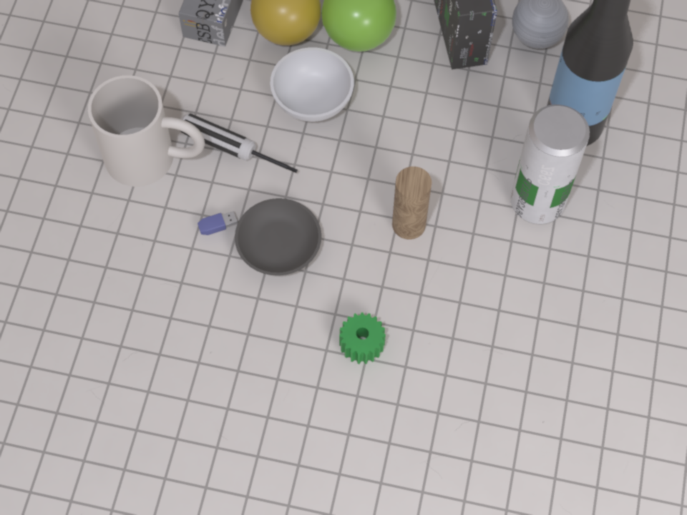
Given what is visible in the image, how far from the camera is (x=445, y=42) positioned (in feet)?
4.20

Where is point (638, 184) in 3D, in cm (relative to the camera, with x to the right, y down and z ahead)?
(28.6, -7.1, 121.5)

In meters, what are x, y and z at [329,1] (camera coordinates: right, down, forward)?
(-0.014, -0.253, 1.239)

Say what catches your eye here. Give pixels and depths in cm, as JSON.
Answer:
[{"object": "bowl", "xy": [312, 84], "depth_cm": 125.9}, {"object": "cylinder", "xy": [411, 202], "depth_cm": 112.2}]

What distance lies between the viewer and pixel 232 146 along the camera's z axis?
121.0 centimetres

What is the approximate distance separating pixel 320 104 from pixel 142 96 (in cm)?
17.9

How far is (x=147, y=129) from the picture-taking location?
1134mm

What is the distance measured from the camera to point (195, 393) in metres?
1.12

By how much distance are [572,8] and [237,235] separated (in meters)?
0.43

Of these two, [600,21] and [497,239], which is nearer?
[600,21]

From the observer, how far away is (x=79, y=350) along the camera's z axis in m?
1.14

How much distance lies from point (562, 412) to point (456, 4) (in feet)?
1.31

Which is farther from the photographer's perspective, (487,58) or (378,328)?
(487,58)

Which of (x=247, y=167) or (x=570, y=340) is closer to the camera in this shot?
(x=570, y=340)

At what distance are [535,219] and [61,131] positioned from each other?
0.47 metres

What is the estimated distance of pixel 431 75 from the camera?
4.164 feet

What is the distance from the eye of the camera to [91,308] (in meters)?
1.15

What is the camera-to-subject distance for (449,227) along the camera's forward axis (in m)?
1.19
